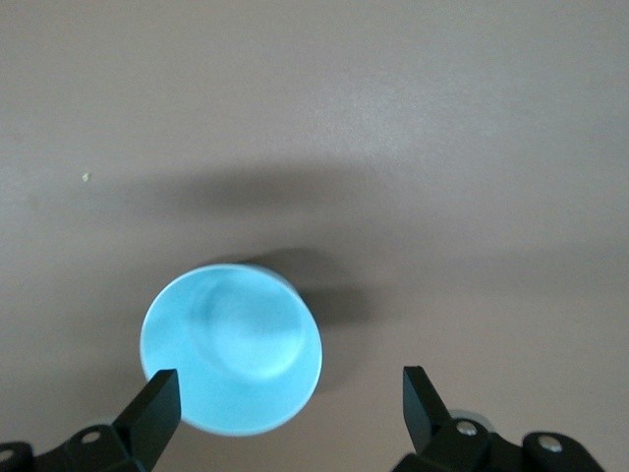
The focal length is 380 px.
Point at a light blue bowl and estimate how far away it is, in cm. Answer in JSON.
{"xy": [237, 331], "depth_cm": 29.3}
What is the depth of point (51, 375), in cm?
30.8
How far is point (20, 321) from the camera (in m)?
0.30
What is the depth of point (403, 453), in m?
0.31
